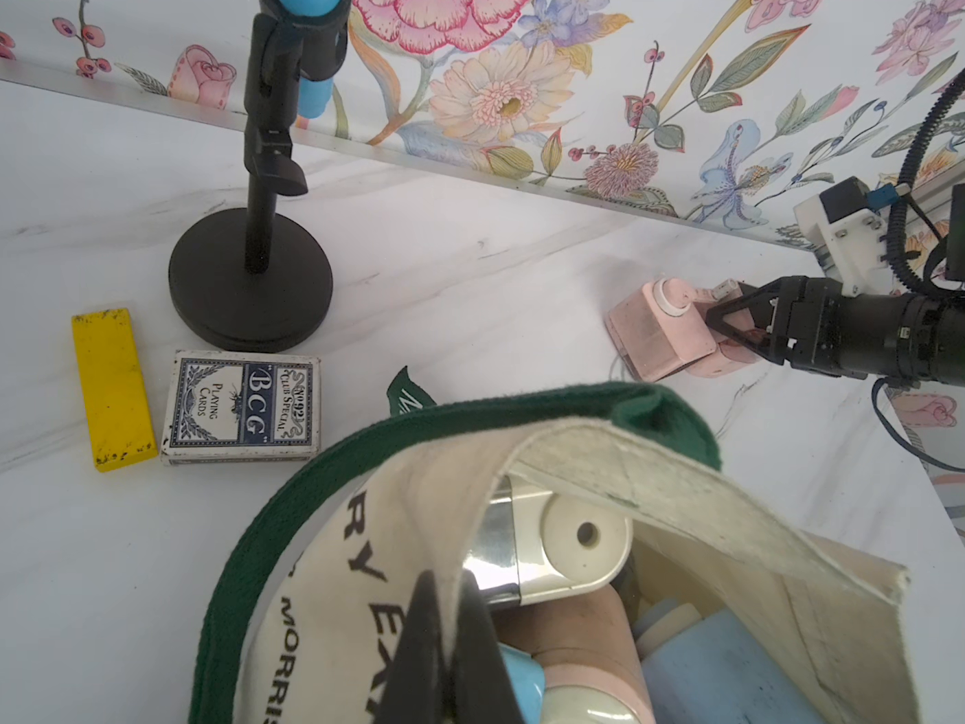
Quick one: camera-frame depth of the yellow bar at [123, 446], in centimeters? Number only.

26.4

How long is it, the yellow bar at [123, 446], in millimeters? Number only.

91

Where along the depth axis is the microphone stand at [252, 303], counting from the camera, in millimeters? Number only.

321

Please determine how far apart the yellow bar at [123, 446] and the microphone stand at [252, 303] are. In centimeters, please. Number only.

11.0

